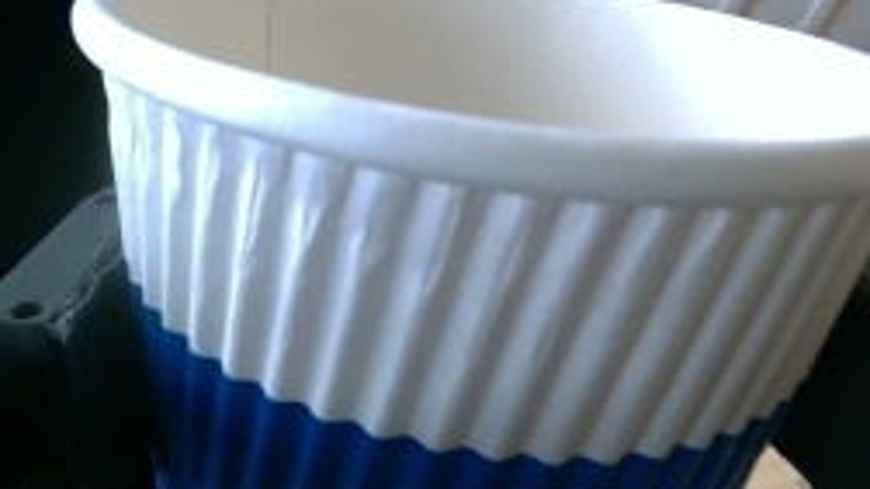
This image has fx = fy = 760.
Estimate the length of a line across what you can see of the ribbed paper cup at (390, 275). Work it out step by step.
Actual size ≈ 5.9 cm
Opposite edges: (133, 275), (854, 275)
Size in pixels = 854 - 133 = 721 px
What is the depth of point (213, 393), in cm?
6.2
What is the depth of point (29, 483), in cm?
7.0
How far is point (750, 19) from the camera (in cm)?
14.1
